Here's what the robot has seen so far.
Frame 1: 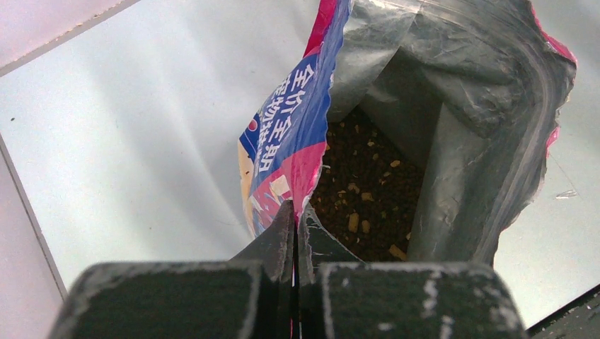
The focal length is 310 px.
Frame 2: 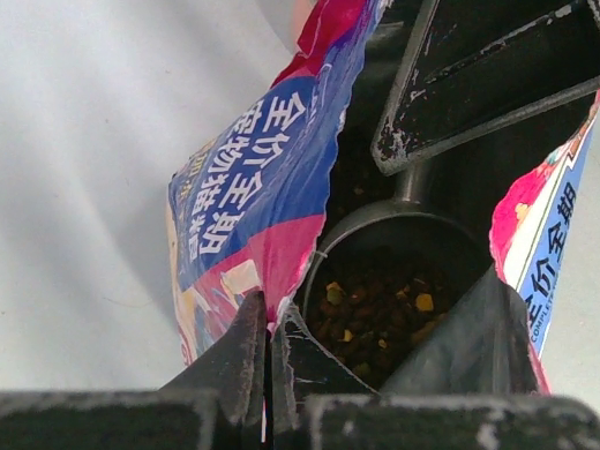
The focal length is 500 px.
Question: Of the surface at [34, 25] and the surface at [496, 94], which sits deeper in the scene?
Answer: the surface at [34, 25]

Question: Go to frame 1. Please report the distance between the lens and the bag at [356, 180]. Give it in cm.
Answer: 35.5 centimetres

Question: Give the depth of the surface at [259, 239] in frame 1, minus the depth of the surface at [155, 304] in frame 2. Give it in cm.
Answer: -33.5 centimetres

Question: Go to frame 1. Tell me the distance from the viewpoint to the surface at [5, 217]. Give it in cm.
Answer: 43.5 centimetres

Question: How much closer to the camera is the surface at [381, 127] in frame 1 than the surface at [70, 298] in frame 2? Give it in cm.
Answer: 9.0 centimetres

